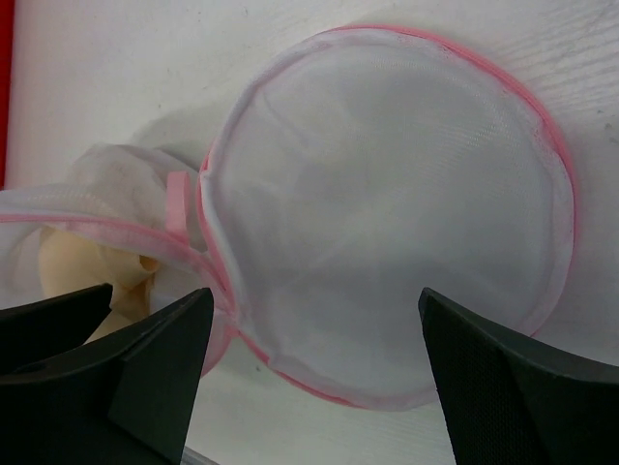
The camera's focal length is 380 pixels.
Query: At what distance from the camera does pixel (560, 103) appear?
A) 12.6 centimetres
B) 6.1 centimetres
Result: A
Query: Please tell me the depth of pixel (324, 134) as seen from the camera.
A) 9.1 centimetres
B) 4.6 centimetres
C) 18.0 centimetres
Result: C
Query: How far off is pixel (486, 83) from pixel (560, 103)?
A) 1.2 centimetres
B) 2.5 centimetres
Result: B
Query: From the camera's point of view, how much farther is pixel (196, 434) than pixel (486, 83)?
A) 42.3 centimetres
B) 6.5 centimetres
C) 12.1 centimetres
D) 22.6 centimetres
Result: D
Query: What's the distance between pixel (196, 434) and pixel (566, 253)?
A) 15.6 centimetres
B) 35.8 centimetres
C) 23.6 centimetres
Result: B
